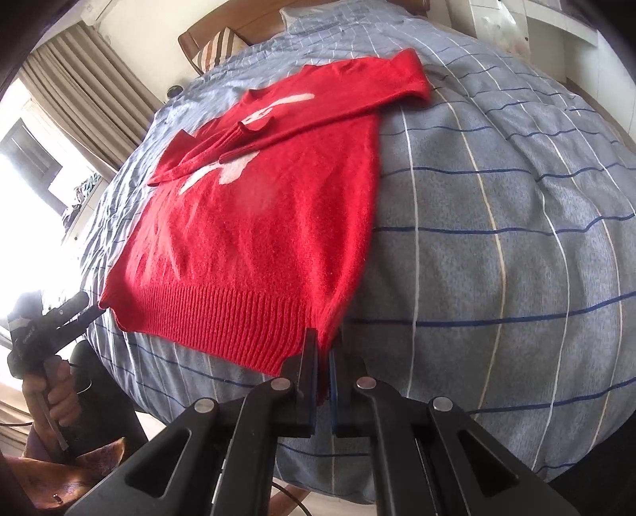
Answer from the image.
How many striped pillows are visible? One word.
One
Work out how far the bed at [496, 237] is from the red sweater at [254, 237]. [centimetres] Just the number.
15.5
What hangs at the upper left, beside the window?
A beige curtain
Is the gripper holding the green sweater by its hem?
The sweater at the gripper is red, not green.
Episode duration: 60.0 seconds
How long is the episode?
The episode lasts 60.0 seconds.
